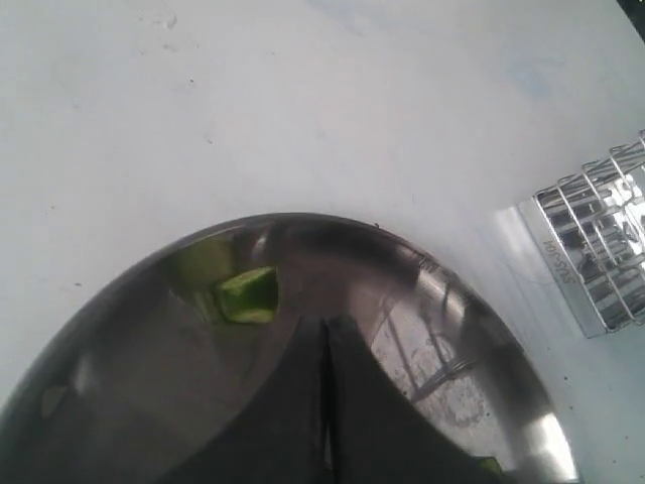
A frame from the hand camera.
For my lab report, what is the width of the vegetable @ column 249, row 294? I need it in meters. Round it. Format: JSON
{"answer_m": 0.03}
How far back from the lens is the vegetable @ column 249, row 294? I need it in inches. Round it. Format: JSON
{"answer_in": 9}
